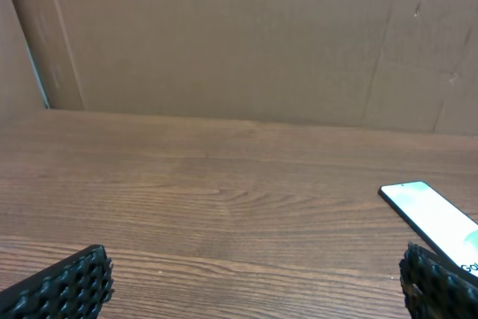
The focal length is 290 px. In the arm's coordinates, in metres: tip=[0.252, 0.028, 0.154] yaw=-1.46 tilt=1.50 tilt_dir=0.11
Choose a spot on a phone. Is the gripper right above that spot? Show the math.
Phone: pixel (451, 229)
Going straight down, the gripper lands: below the picture
Offset right in the picture ≈ 0.245 m
Offset up in the picture ≈ 0.184 m
Picture right, in the arm's axes = (cos(yaw), sin(yaw)) = (cos(-1.46), sin(-1.46)) = (0.111, -0.994)
Picture up, in the arm's axes = (-sin(yaw), cos(yaw)) = (0.994, 0.111)
Move = offset right · picture right + offset up · picture up = 0.245 · (0.111, -0.994) + 0.184 · (0.994, 0.111) = (0.210, -0.223) m
Goal = tip + move = (0.252, 0.028) + (0.210, -0.223) = (0.462, -0.195) m
Distance to move = √(0.210² + (-0.223)²) = 0.306 m
Lined up (within 0.02 m)? 0.306 ≥ 0.02, so no
